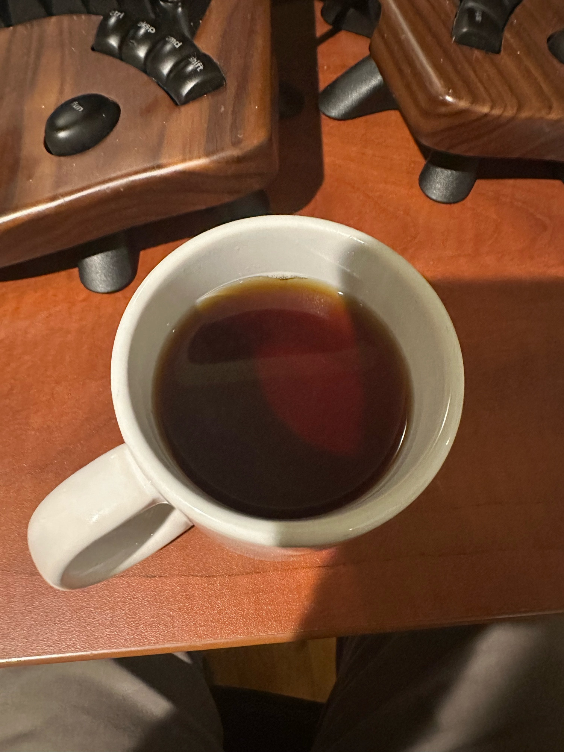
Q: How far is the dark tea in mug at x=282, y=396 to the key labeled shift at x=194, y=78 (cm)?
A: ~10.1 centimeters.
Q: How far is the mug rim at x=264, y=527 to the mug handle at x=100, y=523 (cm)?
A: ~3.9 centimeters.
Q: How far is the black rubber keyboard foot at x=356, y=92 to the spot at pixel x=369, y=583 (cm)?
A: ~18.3 centimeters.
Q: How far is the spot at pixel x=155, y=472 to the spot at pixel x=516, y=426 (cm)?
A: ~13.4 centimeters.
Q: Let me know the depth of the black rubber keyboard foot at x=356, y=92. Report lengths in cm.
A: ~28.1 centimeters.
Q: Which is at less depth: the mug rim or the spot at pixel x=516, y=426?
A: The mug rim.
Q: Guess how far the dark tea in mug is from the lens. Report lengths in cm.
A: ~22.2 centimeters.
